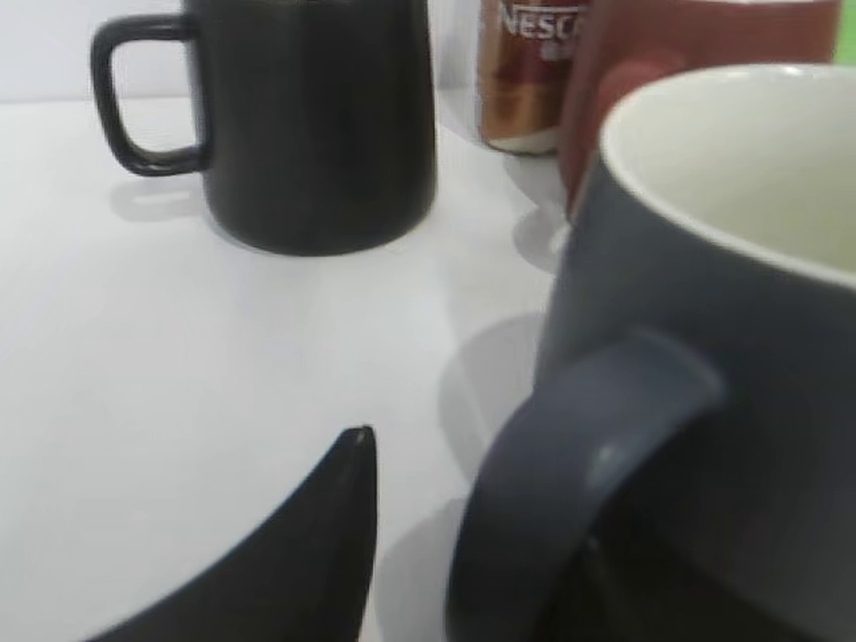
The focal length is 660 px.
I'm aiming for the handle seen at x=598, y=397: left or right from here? right
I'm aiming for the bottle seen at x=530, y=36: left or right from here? right
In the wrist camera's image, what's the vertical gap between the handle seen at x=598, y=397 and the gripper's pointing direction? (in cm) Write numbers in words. three centimetres up
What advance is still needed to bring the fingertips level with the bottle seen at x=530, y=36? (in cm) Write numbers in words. twenty centimetres
